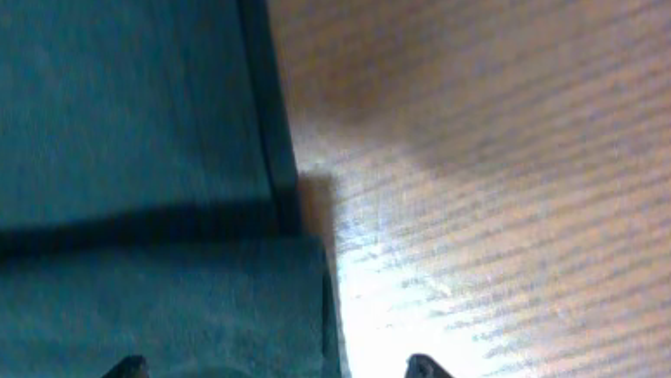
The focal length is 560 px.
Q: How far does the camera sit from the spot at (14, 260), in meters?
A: 0.143
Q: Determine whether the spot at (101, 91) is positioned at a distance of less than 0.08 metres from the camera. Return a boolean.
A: false
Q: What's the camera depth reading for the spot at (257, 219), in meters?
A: 0.141
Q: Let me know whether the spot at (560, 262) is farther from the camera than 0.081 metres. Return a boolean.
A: true
